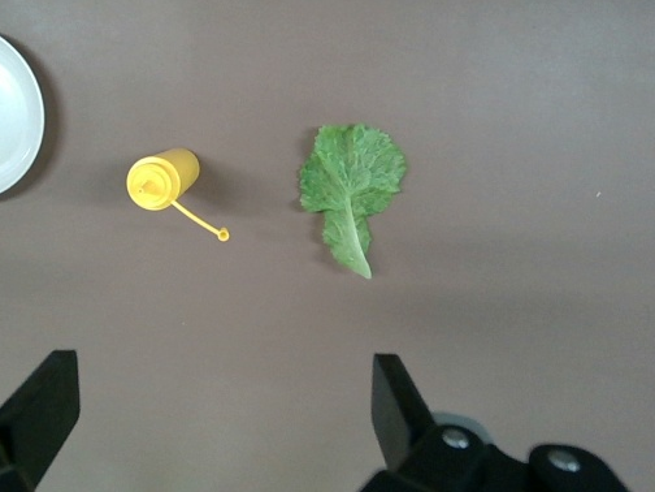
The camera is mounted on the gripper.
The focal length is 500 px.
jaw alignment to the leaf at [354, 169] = right 0.12 m; up 0.03 m
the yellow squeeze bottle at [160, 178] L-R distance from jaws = left 0.07 m
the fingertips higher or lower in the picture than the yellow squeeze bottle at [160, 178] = lower
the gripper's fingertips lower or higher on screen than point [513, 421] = higher
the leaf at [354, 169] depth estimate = 0.56 m
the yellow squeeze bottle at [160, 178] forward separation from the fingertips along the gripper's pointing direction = 0.27 m
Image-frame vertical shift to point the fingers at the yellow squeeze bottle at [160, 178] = up
